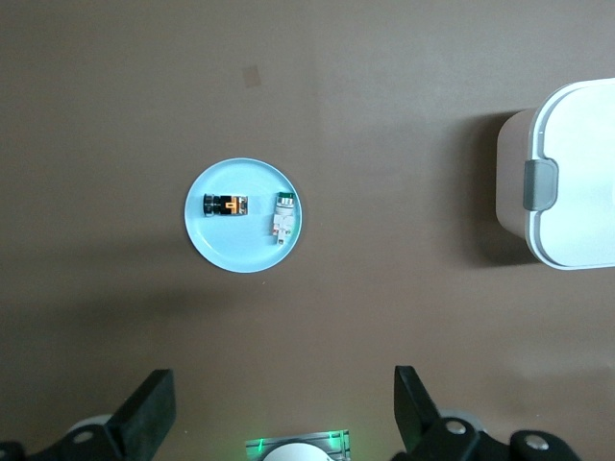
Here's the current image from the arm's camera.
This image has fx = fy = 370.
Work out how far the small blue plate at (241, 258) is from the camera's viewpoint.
62.1cm.
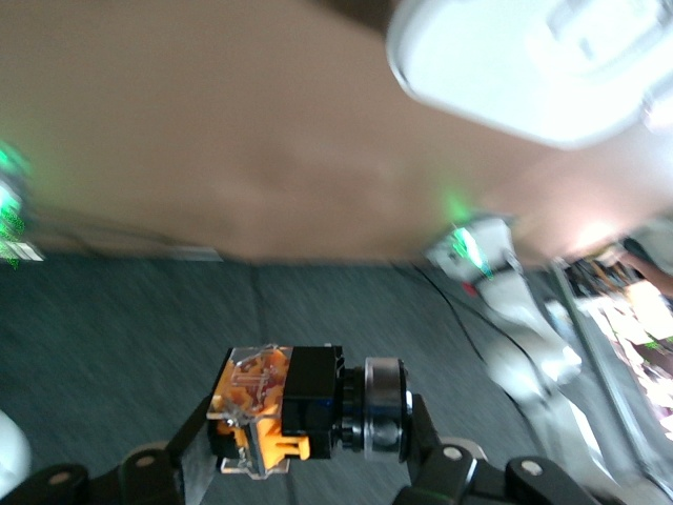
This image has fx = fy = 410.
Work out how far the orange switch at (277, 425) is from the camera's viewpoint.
12.7cm.
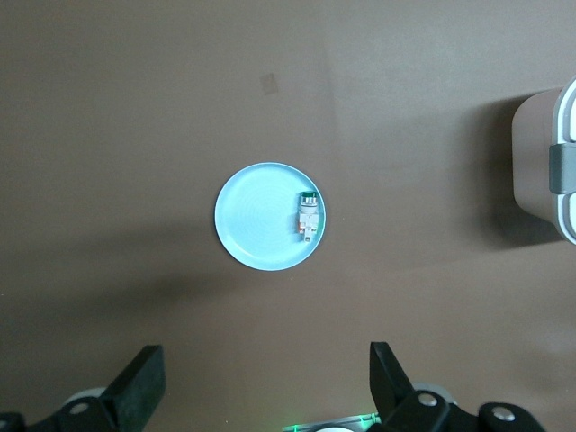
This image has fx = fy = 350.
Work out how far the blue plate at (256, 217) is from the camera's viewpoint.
59.8cm.
